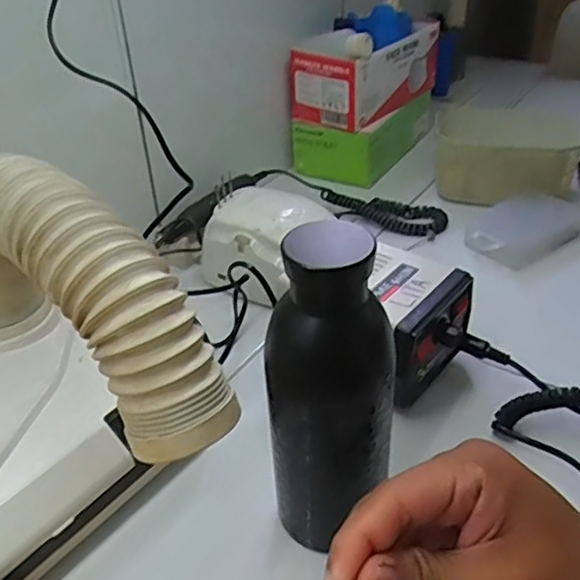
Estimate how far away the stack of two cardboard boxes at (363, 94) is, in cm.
84.3
